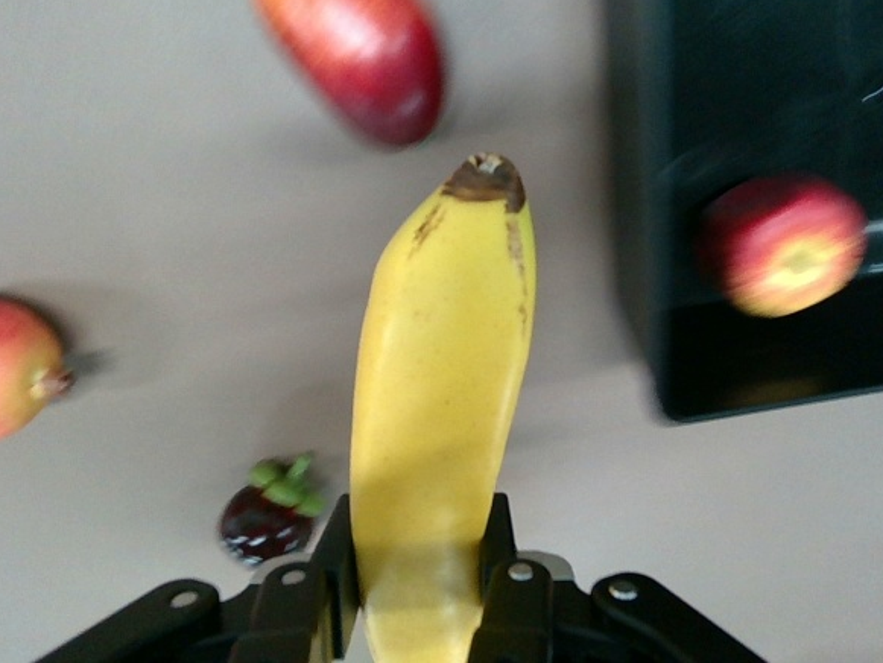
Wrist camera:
Prompt: Would the banana have to move leftward in the image to sit directly above or below the round fruit at column 8, row 368?
Response: yes

Prompt: Is it wrong to say that the banana sits right of the round fruit at column 8, row 368 from the camera's point of view?
Response: no

Prompt: If you cut the picture in two and binned the half without the apple, which half, right or left, did you bin?
Response: left

Prompt: Suppose the camera were aimed squarely at the oblong fruit at column 348, row 29. Which way, left or right, should it pan to center the apple?
Response: right

Prompt: Which wording, farther from or closer to, turns 'the round fruit at column 8, row 368 is ___ the lens than the banana' into an incorrect statement?
Response: closer to

